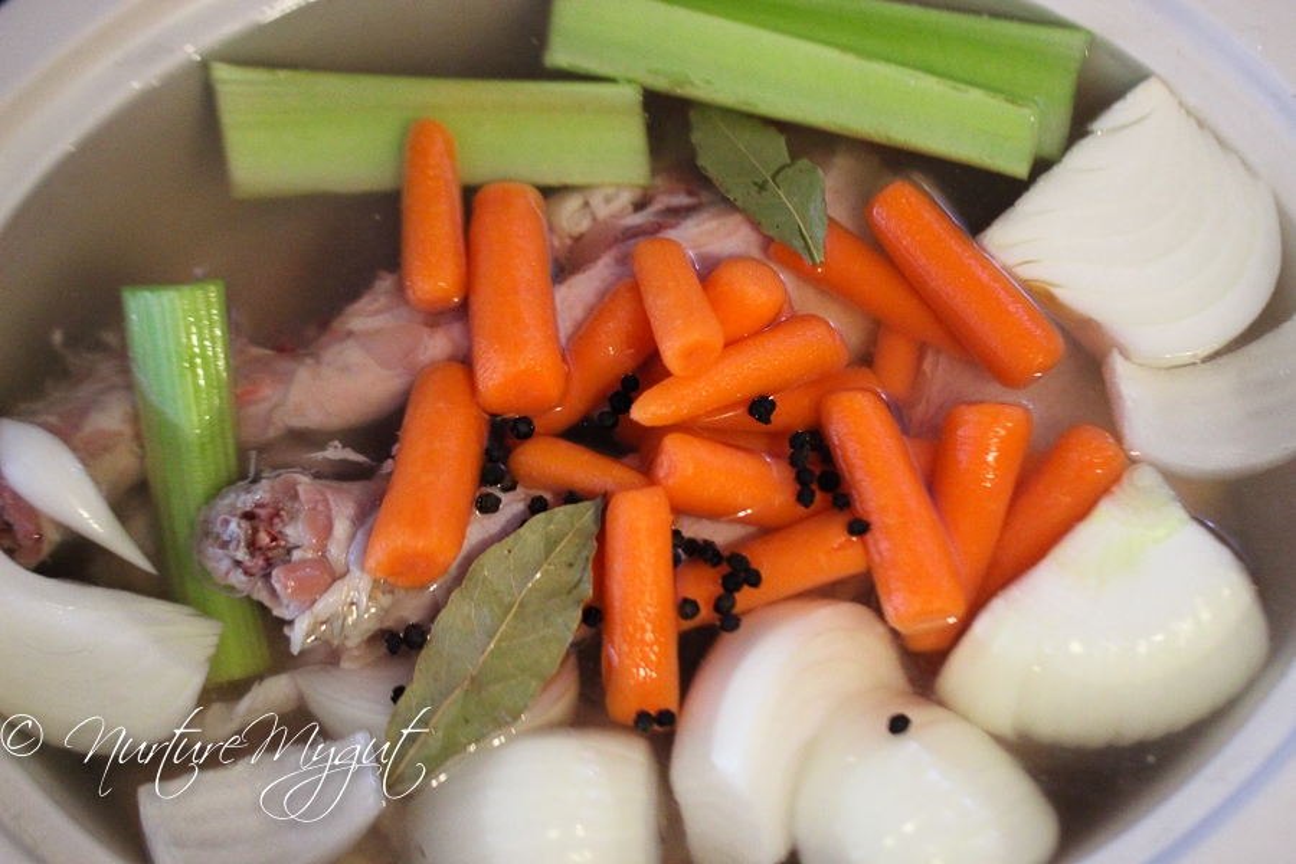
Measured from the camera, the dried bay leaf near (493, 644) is 23.5 cm away.
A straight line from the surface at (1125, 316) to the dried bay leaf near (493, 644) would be 16.7 cm long.
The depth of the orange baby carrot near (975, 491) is 25.7 cm.
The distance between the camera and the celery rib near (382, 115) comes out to 29.2 cm.
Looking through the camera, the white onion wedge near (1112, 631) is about 23.5 cm away.
